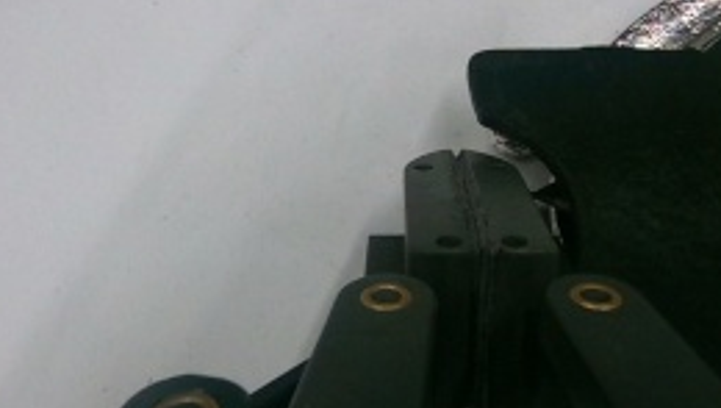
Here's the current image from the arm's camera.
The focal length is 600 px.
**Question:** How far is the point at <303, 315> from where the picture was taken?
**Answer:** 0.111m.

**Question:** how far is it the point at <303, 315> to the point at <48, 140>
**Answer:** 0.071m.

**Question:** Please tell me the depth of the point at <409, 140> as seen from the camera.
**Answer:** 0.125m.

